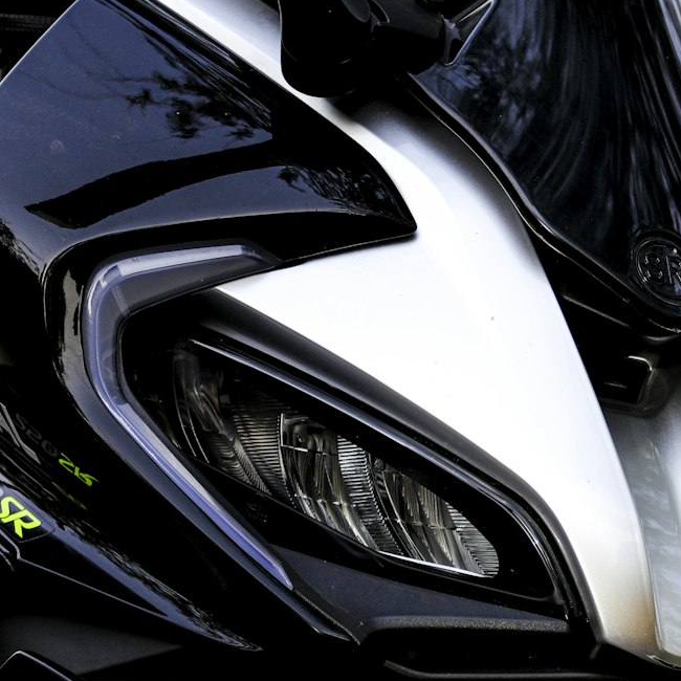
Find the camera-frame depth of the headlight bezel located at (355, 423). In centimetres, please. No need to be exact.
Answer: Somewhere near 110 cm.
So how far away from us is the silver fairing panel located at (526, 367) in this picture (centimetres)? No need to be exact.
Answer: Estimated at 111 cm.
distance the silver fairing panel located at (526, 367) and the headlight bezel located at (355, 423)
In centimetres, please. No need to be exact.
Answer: My estimate is 7 cm.
